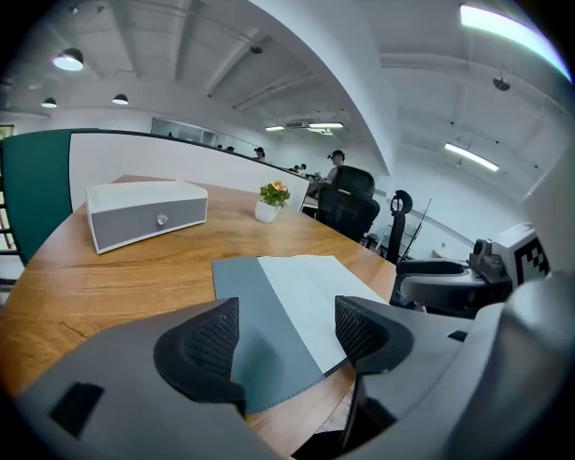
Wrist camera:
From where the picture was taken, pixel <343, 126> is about 3360mm away.
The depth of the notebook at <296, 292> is 215mm.
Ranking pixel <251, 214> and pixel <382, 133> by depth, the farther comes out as pixel <382, 133>.
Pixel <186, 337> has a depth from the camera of 41mm.
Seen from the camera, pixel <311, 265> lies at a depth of 309mm.
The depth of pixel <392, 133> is 2417mm.
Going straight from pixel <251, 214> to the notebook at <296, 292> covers 385mm.
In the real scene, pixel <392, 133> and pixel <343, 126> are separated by 1435mm, point to point.
